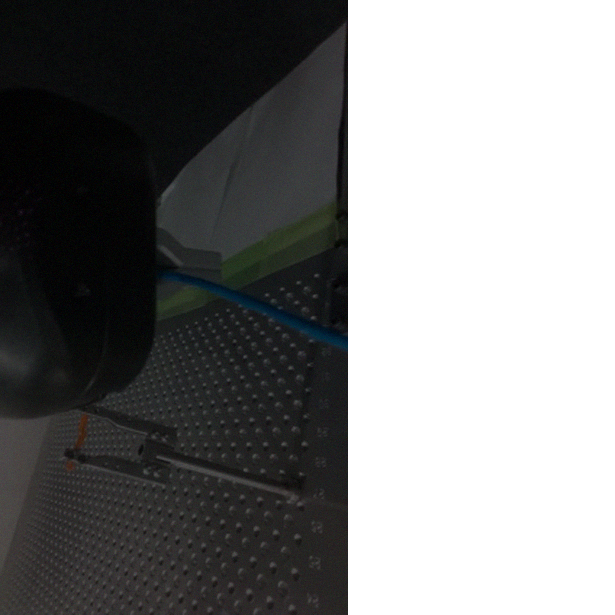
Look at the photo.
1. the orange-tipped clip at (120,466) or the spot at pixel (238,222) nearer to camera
orange-tipped clip at (120,466)
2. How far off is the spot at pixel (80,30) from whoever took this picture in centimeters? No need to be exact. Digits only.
66
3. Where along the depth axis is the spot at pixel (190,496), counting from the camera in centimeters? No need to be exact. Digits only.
40
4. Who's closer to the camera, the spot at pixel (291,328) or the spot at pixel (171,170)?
spot at pixel (291,328)
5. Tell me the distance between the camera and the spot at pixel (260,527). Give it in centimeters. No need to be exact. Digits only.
32
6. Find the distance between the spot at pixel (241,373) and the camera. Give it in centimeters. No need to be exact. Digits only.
41
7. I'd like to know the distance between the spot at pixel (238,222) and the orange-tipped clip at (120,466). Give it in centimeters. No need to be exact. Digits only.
36
